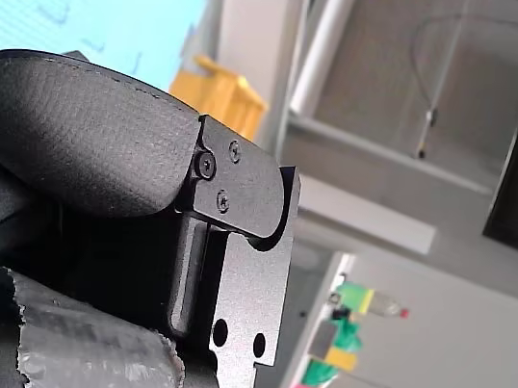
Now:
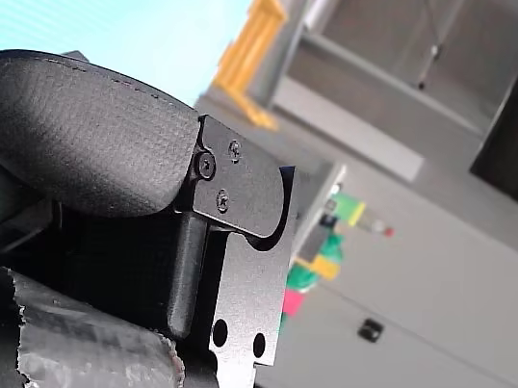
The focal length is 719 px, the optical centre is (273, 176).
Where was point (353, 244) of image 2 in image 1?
[369, 330]
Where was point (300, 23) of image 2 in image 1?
[285, 109]
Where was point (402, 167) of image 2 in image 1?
[414, 240]
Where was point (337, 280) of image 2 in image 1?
[357, 369]
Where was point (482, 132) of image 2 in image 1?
[492, 190]
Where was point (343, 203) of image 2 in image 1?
[350, 294]
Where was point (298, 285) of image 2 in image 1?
[318, 380]
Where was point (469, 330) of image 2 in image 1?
out of view
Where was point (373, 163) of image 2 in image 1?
[382, 243]
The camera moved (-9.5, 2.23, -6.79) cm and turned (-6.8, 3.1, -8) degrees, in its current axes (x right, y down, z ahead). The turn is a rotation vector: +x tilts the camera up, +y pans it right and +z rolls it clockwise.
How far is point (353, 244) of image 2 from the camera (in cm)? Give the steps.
In image 1: (369, 330)
Lens distortion: too large to triangulate
Estimated depth ≈ 183.8 cm
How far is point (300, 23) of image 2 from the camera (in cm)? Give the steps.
In image 1: (285, 109)
Lens distortion: small
Corrected for the turn = (285, 109) rotated by (6.8, -3.1, 8) degrees = (261, 21)
Shift in x = 261 - 300 = -39 px
Pixels from centre = 261 - 273 = -12 px
Depth = (focal length · move right - pixels from centre · move ahead) / shift = (719 · (-9.5) - (-12) · (-6.79)) / (-39) = (-6830.5 - 81.48) / (-39) = -6911.98 / (-39) = 177.2 cm
